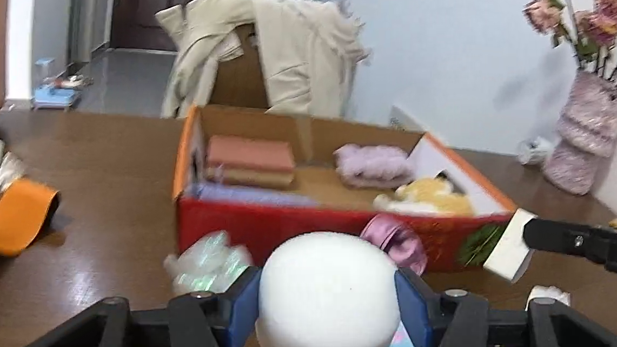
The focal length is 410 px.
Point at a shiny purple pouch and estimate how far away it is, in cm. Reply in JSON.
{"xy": [395, 241], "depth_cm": 31.2}
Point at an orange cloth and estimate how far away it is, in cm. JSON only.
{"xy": [3, 222], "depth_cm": 27.3}
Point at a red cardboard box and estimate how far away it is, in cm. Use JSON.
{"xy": [278, 221], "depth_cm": 30.3}
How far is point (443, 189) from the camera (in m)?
0.438
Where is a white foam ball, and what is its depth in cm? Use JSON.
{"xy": [329, 306], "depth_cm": 11.7}
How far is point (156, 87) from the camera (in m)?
3.055
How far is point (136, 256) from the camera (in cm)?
30.8
